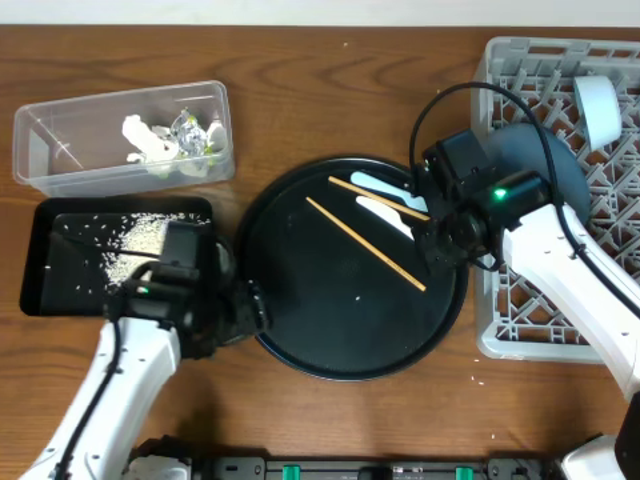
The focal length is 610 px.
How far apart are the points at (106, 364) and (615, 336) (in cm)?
40.8
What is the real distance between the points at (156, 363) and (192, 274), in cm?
12.7
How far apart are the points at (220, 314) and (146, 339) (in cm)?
17.1
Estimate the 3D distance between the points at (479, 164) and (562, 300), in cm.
17.6
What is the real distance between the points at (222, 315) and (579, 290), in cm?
39.6
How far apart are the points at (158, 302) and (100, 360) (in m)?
0.077
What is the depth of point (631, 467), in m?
0.476
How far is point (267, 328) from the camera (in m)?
0.745
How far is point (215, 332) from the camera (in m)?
0.698
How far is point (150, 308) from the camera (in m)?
0.562
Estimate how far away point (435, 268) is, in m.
0.728
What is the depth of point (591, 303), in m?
0.478
